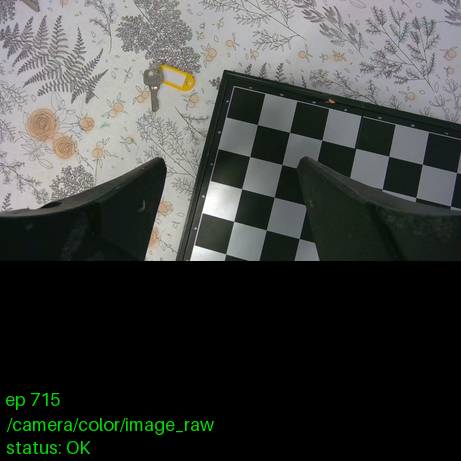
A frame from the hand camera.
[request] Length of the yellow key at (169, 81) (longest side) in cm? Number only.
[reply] 4.1
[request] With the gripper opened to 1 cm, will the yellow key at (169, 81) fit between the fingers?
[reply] no
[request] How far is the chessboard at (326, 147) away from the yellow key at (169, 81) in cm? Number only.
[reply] 19.6
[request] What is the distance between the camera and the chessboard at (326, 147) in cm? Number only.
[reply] 25.1
